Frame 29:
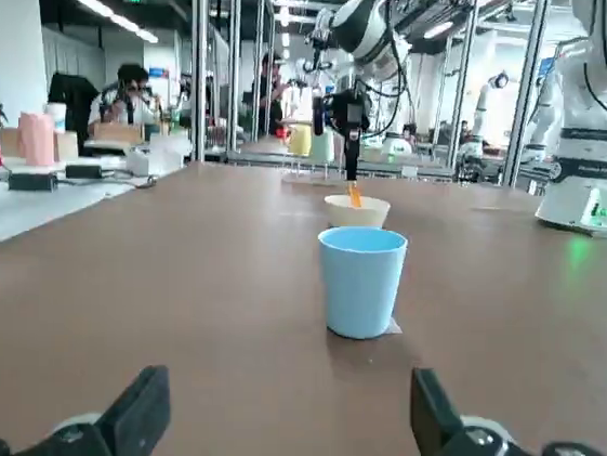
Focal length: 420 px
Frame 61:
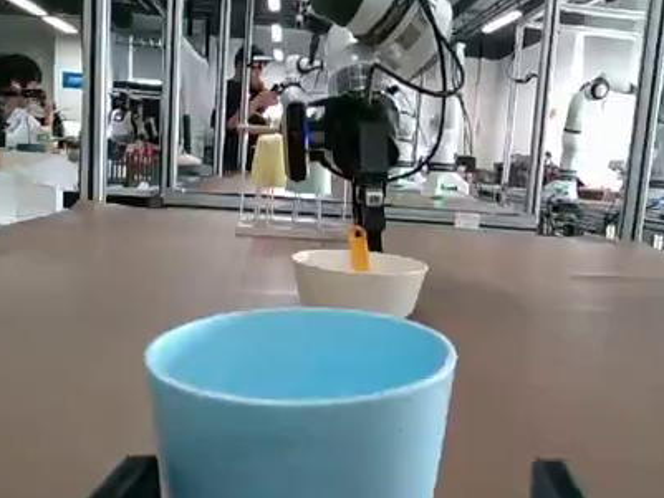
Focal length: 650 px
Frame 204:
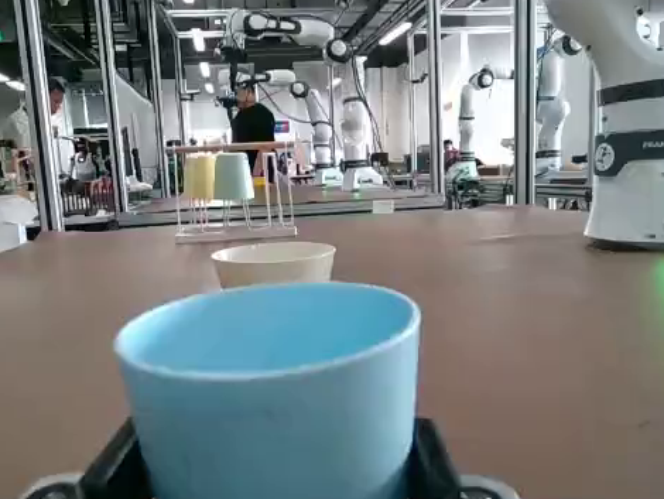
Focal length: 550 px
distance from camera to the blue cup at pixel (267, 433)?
4.0 inches
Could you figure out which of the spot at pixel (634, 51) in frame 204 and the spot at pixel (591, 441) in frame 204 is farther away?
the spot at pixel (634, 51) in frame 204
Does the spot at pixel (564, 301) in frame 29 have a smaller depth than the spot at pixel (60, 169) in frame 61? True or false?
true
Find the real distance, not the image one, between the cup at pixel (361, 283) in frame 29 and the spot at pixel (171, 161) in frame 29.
44.3 inches
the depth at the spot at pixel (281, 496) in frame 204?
4.2 inches
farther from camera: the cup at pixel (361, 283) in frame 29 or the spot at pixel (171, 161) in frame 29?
the spot at pixel (171, 161) in frame 29
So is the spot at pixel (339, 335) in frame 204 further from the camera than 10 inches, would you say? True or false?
false
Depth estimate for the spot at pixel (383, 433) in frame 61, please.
5.1 inches
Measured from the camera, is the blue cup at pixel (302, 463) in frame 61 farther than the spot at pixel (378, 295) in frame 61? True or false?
false
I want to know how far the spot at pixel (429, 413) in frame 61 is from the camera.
5.4 inches
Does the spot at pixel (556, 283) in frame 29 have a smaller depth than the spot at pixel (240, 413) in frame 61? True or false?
false
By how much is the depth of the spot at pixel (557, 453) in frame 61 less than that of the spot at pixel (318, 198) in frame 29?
28.0 inches
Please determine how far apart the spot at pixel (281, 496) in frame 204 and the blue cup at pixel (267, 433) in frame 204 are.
0.6 inches
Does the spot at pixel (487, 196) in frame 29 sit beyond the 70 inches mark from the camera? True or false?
false
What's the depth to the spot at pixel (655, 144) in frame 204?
27.0 inches
